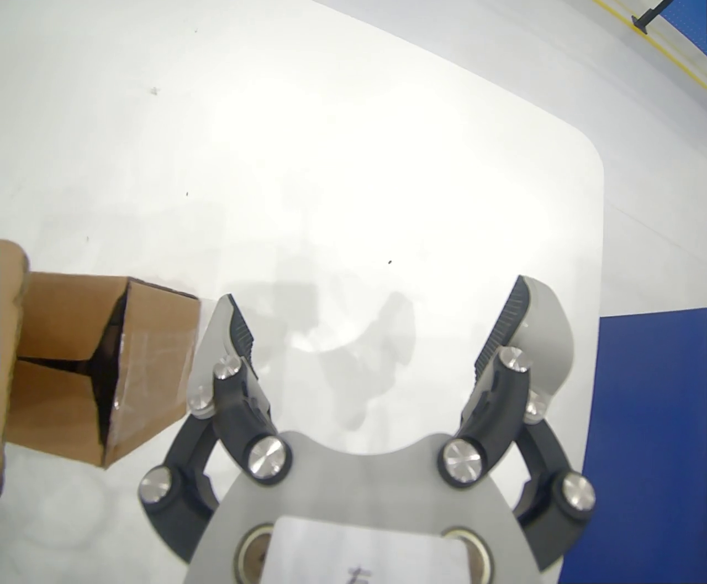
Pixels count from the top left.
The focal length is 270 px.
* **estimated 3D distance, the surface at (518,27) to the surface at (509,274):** 2028 millimetres
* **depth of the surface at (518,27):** 1442 millimetres
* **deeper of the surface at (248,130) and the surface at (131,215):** the surface at (248,130)
